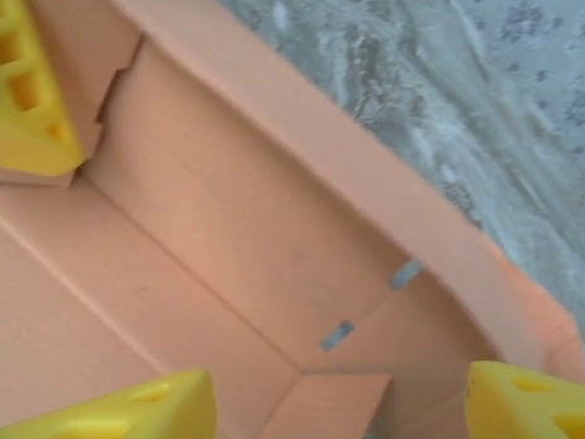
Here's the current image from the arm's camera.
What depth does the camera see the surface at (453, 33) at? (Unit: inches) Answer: Around 19.7 in
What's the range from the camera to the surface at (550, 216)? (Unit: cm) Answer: Around 42.1 cm
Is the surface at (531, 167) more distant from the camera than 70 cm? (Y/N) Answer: N
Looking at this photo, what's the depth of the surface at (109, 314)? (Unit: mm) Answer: Around 180 mm
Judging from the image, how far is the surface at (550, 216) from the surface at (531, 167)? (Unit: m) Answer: Around 0.052 m
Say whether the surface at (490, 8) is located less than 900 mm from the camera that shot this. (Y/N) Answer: Y
